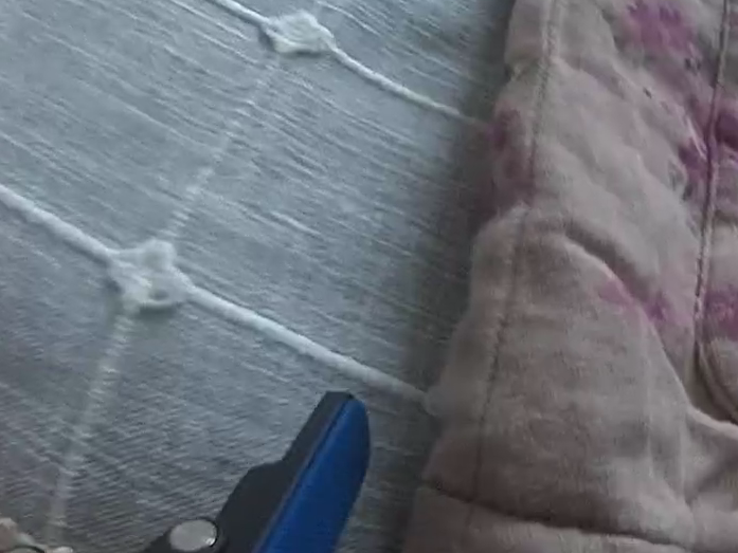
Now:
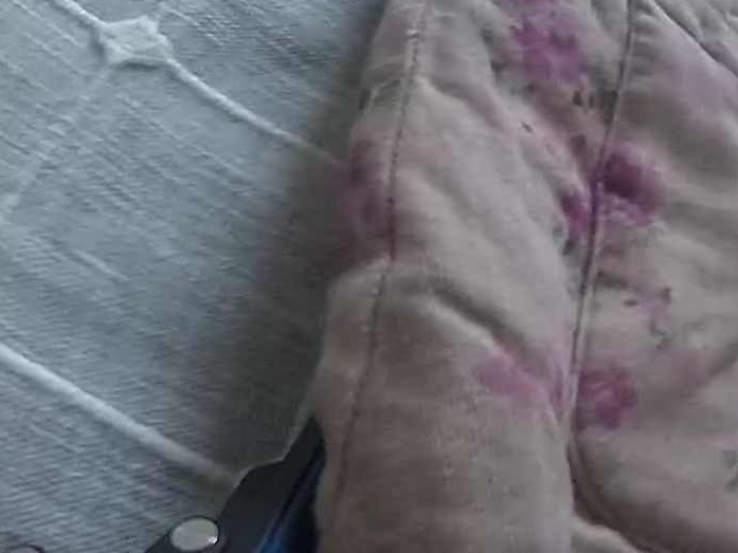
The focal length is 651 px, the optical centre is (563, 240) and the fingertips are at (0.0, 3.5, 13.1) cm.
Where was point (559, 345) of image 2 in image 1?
[677, 271]
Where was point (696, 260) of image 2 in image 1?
out of view
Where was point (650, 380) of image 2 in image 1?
out of view
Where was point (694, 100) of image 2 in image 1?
out of view
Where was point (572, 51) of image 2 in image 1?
[679, 24]
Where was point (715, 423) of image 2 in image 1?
out of view
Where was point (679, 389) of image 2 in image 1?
out of view
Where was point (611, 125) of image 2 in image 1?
[717, 85]
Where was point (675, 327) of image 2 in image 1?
out of view
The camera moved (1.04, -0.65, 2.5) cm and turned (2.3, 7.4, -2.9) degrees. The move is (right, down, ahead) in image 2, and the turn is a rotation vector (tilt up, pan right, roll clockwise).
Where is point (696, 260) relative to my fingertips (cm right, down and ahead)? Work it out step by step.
Same point in image 1: out of view, so can't triangulate
Estimated depth ≈ 16.1 cm
Right of the camera = (x − centre x) × depth ÷ focal length = (696 − 563) × 16.1 ÷ 651 = 3.3 cm
Down from the camera = (y − centre y) × depth ÷ focal length = (260 − 240) × 16.1 ÷ 651 = 0.5 cm
From the fingertips = (right, down, depth) − fingertips = (3.3, 0.5, 16.1) − (0.0, 3.5, 13.1) = (3.3, -3.0, 3.0) cm
Would the fingertips close on that exact spot? no
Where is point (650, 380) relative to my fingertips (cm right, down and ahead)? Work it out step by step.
Same point in image 1: out of view, so can't triangulate
Estimated depth ≈ 13.7 cm
Right of the camera = (x − centre x) × depth ÷ focal length = (650 − 563) × 13.7 ÷ 651 = 1.8 cm
Down from the camera = (y − centre y) × depth ÷ focal length = (380 − 240) × 13.7 ÷ 651 = 2.9 cm
From the fingertips = (right, down, depth) − fingertips = (1.8, 2.9, 13.7) − (0.0, 3.5, 13.1) = (1.8, -0.6, 0.6) cm
Would the fingertips close on that exact spot? maybe
